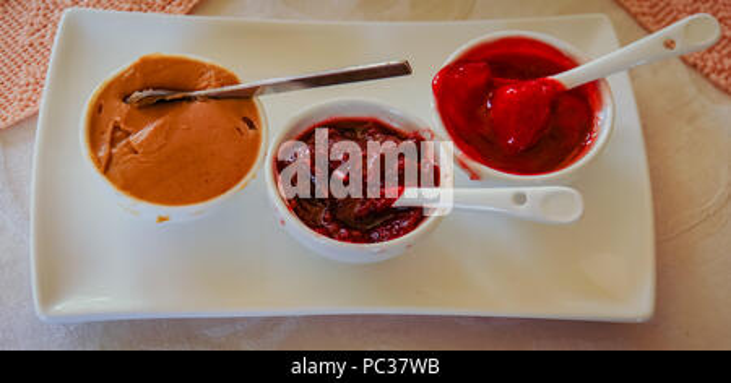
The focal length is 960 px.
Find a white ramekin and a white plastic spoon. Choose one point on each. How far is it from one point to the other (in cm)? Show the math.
White ramekin: pixel (324, 240), depth ≈ 38.4 cm
White plastic spoon: pixel (504, 202), depth ≈ 37.7 cm
Gap in the image plane ≈ 7.3 cm
Depth gap = 38.4 - 37.7 = 0.7 cm
Distance = √(gap in the image plane² + depth gap²) = √(7.3² + 0.7²) = 7.3 cm
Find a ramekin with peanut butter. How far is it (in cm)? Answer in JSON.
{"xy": [173, 138], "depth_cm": 40.1}
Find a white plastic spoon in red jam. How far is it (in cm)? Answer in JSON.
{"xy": [541, 94], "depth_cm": 41.8}
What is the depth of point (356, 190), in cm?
39.2
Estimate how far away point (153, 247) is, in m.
0.414
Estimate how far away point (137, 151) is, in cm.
39.8
